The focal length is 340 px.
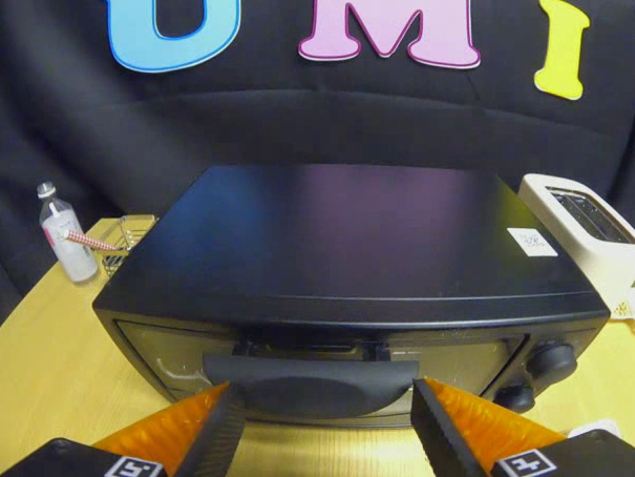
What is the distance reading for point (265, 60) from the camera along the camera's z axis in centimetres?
54.3

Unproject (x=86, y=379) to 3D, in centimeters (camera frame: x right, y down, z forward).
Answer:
(-27.0, 18.4, 30.0)

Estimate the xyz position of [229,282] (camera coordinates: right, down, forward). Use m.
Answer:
(-0.050, 0.028, 0.188)

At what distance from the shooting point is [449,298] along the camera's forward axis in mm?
172

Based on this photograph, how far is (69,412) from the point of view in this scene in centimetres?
25.5

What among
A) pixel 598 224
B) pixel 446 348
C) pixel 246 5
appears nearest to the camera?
pixel 446 348

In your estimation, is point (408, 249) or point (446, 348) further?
point (408, 249)

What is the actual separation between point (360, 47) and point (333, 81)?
0.302 ft

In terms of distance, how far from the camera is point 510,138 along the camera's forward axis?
2.065ft

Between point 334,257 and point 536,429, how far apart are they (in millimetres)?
152

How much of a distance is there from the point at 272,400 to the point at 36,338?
43.2 centimetres

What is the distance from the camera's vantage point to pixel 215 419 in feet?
0.345

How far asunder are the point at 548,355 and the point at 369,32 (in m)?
0.622

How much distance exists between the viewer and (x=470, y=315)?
16.1cm

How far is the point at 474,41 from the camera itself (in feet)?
1.682

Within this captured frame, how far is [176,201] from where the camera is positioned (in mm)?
274

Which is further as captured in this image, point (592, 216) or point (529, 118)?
point (529, 118)

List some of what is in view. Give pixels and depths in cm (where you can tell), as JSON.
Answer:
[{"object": "toaster oven", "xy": [344, 266], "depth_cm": 19.7}, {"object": "white toaster", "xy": [590, 239], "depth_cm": 27.4}, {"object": "small bottle", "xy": [66, 245]}, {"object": "clear container", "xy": [126, 239]}]
